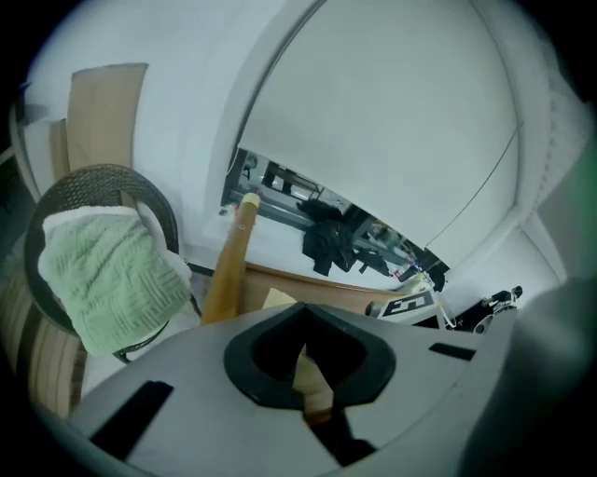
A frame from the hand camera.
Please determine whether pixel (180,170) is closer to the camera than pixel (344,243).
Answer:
yes
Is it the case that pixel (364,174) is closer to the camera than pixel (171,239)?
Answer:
no
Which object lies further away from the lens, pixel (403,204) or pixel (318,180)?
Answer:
pixel (403,204)
